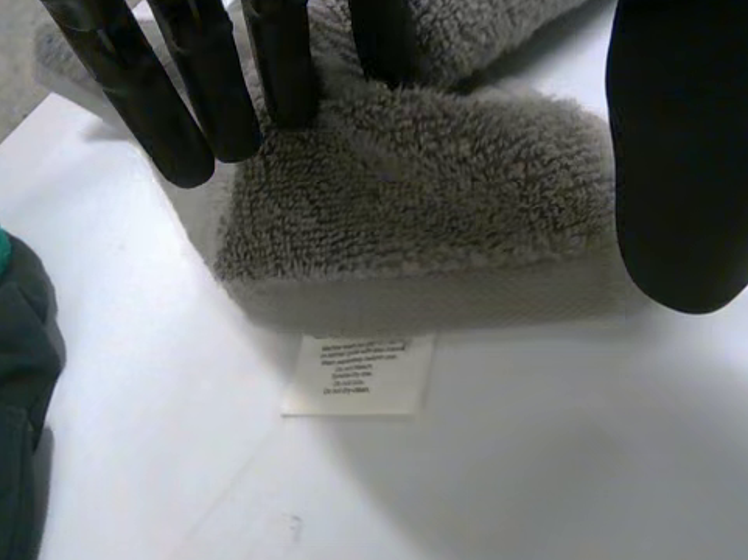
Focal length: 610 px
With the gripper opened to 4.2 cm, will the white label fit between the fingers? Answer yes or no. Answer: yes
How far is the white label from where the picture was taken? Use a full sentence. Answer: The scene depth at the white label is 17.2 cm.
